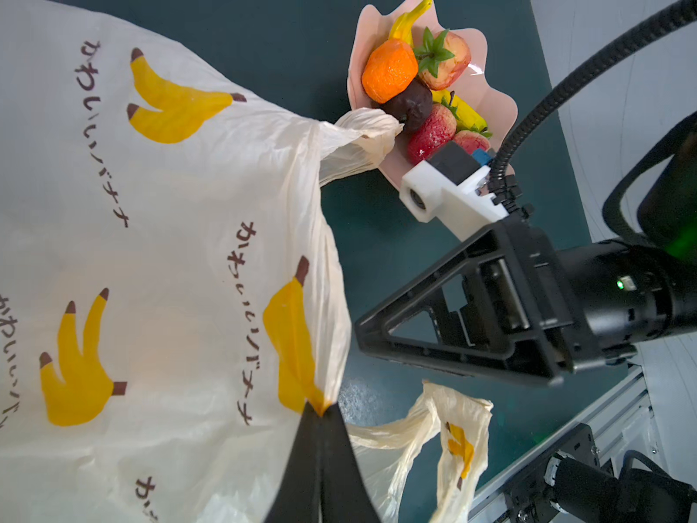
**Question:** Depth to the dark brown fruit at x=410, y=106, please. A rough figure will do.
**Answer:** 34 centimetres

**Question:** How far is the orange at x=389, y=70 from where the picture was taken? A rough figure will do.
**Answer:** 32 centimetres

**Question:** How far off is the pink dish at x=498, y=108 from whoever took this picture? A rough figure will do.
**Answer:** 42 centimetres

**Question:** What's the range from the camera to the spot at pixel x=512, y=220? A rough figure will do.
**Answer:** 17 centimetres

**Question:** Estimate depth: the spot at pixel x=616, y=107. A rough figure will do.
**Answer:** 57 centimetres

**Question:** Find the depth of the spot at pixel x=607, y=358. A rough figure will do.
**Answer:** 17 centimetres

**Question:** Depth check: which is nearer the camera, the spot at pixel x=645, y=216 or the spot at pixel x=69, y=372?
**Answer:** the spot at pixel x=69, y=372

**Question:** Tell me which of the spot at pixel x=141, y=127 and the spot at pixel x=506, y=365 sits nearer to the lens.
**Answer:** the spot at pixel x=141, y=127

